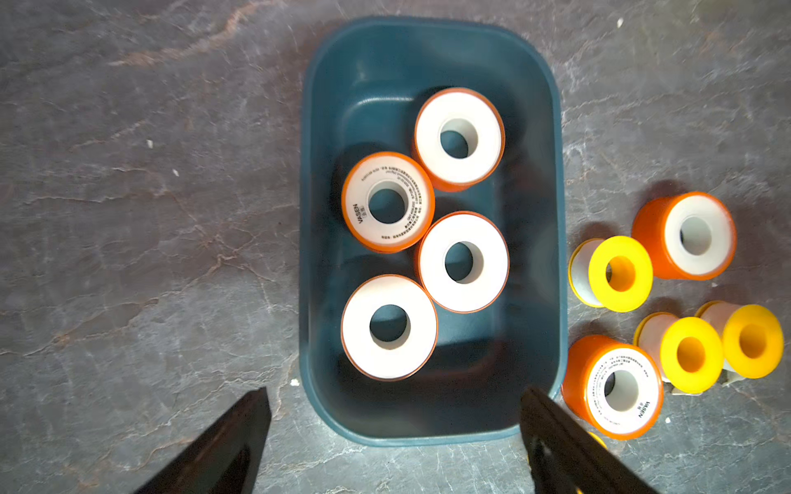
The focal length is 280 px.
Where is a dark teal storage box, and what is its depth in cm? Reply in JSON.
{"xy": [388, 60], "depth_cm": 19.9}
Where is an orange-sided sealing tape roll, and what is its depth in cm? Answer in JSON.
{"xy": [622, 410], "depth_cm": 22.4}
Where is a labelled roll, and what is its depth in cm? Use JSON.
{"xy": [685, 229], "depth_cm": 25.3}
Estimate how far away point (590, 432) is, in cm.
24.1
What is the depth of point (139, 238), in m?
0.216
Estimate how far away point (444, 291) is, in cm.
20.6
